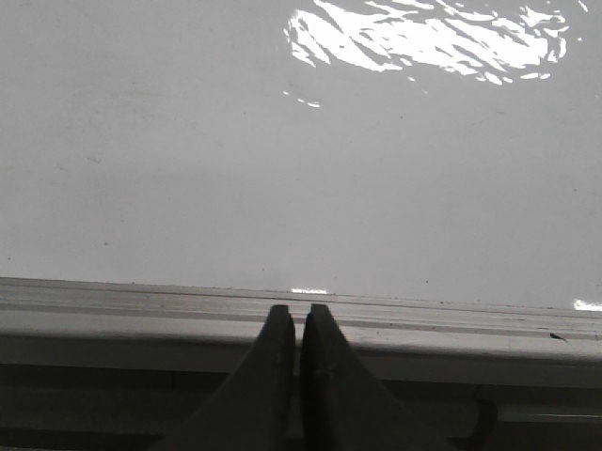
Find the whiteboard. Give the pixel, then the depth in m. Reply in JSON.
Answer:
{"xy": [235, 168], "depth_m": 0.191}

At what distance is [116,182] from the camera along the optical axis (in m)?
0.188

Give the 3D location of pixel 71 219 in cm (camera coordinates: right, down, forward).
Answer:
(-9.1, 0.5, 18.6)

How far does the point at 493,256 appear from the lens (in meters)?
0.191

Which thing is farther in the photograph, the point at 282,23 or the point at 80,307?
the point at 282,23

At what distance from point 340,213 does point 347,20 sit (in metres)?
0.083

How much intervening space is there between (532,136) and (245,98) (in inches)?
4.78

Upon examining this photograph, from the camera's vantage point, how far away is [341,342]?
92 millimetres

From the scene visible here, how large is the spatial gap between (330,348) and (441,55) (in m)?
0.153

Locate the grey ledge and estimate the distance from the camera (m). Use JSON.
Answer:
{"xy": [140, 319], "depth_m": 0.175}

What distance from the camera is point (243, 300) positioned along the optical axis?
0.184 metres

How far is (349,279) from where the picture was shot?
188mm

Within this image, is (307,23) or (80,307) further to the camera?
(307,23)

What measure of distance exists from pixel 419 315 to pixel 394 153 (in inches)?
2.63

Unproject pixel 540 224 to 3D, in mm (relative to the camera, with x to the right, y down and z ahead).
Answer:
(98, 7, 193)

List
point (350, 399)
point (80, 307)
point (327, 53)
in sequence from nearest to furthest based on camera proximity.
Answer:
point (350, 399)
point (80, 307)
point (327, 53)

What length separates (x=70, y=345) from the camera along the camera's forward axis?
0.557 feet

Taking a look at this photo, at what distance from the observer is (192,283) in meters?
0.185

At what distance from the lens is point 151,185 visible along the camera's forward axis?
7.42 inches
